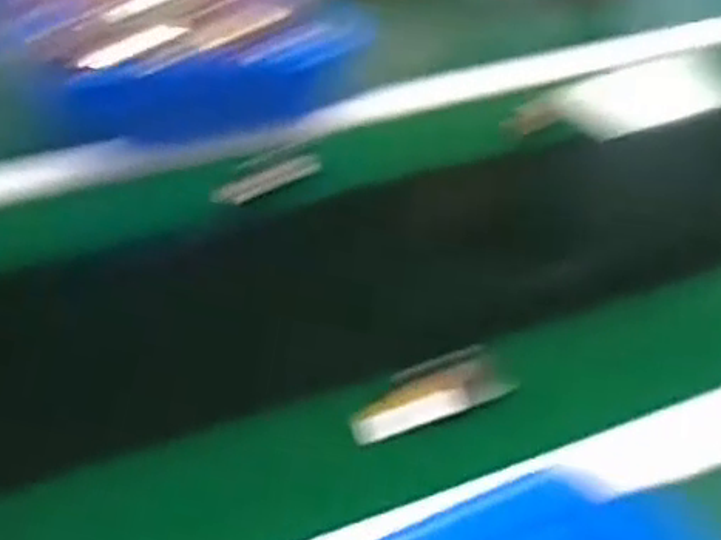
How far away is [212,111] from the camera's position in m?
0.848

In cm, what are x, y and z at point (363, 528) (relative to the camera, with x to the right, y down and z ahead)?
(0.1, 13.2, 52.0)

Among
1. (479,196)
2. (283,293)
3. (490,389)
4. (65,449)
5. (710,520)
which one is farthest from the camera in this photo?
(479,196)

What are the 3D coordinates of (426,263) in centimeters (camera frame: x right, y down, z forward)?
(6.9, -0.9, 103.9)

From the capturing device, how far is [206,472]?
0.612 meters

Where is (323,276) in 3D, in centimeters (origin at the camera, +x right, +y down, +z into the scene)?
(-3.7, 0.6, 97.2)

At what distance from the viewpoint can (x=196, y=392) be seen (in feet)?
2.973

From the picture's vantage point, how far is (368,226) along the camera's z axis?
985 millimetres

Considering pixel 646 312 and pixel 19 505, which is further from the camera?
pixel 646 312

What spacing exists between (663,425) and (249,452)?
245 mm

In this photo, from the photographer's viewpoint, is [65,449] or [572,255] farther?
[572,255]

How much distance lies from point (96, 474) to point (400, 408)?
0.594 ft

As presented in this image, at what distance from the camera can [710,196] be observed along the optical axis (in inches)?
42.31

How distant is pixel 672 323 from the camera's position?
727 millimetres

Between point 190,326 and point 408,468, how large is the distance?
30.5 centimetres

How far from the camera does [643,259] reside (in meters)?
1.102

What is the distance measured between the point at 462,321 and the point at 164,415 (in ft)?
1.147

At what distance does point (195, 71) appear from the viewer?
2.669 feet

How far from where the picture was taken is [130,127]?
80.4 cm

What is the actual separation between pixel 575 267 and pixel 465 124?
12.42 inches

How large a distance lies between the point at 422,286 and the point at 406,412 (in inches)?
18.60

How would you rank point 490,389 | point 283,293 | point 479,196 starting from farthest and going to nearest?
point 479,196
point 283,293
point 490,389

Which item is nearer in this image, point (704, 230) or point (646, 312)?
point (646, 312)
